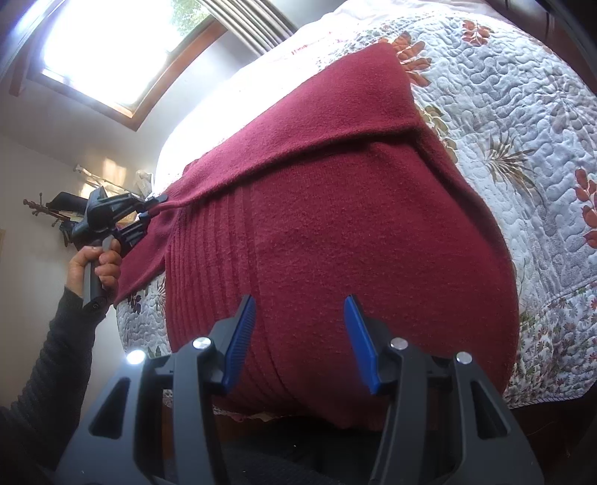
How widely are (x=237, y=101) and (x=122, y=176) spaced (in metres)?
2.287

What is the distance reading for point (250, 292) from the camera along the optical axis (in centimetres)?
22.7

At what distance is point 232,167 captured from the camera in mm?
284

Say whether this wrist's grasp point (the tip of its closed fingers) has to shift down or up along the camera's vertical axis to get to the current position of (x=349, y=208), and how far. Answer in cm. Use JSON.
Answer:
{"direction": "up", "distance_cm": 7.1}

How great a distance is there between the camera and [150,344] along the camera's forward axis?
1.323ft

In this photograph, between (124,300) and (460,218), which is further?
(124,300)

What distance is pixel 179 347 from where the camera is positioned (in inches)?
12.06

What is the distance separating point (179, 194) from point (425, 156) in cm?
38.5

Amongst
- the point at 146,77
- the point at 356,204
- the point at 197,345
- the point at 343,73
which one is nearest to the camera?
the point at 197,345

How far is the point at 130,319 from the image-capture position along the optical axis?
43.5 centimetres

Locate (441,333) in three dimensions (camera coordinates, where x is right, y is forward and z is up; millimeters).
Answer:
(117, 155, -72)

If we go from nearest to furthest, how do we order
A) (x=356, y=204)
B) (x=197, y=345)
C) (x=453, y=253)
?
(x=197, y=345), (x=453, y=253), (x=356, y=204)

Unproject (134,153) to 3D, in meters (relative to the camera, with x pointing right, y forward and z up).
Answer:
(-1.840, 1.919, 1.029)

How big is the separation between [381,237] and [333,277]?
5.3cm

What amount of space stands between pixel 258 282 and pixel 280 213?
7.3cm

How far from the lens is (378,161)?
204mm

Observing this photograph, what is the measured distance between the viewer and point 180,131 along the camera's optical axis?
4.071 feet

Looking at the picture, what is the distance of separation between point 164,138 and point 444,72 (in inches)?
96.27

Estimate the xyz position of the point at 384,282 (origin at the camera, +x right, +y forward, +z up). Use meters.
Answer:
(0.069, 0.178, -0.029)

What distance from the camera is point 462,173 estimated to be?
0.703ft

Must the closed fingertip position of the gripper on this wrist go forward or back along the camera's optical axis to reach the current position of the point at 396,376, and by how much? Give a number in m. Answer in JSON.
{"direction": "back", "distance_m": 0.066}

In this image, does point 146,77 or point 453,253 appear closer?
point 453,253

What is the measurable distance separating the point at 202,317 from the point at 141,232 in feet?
0.709

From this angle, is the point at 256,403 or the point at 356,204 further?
the point at 256,403

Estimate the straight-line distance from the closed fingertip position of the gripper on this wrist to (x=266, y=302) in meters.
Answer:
0.097

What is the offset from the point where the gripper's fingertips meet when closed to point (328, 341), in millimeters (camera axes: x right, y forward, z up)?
(24, 58, -46)

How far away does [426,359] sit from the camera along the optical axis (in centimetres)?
6.8
